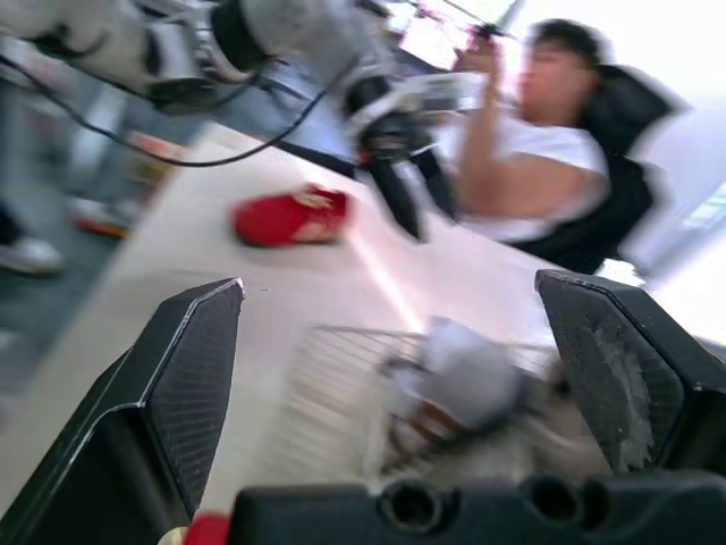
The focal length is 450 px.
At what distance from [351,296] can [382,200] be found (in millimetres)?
221

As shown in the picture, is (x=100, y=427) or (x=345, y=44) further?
(x=345, y=44)

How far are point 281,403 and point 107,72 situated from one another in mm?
316

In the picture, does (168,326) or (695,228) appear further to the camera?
(695,228)

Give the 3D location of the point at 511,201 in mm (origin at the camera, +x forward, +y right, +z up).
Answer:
(932, 309, 140)

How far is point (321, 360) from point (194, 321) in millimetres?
399

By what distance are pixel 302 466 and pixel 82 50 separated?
368mm

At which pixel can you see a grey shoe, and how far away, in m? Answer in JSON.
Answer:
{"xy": [465, 370], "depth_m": 0.248}

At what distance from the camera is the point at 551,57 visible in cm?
97.4

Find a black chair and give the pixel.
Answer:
(624, 192)

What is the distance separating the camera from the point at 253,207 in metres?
0.54

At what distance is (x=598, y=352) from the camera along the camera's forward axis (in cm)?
7.8

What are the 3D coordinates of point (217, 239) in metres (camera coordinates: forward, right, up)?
(0.525, -0.173, 0.035)

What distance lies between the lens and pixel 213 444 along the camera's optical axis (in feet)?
0.27

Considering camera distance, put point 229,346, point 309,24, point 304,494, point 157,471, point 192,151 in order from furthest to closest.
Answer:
point 192,151, point 309,24, point 229,346, point 157,471, point 304,494

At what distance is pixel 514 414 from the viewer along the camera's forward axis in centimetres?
24.7

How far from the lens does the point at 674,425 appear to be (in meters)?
0.06

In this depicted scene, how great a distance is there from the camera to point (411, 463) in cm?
28.4

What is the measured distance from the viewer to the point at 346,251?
0.60 metres
